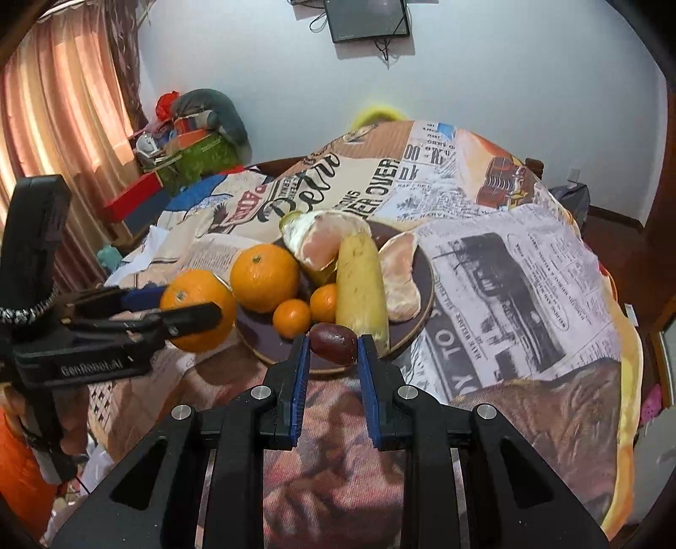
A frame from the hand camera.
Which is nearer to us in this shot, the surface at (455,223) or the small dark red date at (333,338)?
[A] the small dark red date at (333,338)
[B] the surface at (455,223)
[A]
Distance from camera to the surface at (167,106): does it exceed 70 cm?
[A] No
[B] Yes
[B]
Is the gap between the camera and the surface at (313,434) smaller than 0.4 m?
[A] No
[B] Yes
[B]
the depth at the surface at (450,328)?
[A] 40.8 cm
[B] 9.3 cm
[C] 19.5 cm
[C]
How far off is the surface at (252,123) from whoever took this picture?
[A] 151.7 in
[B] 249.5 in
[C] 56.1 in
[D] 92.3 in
[C]
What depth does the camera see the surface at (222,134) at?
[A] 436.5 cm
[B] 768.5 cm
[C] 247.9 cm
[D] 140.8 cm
[D]
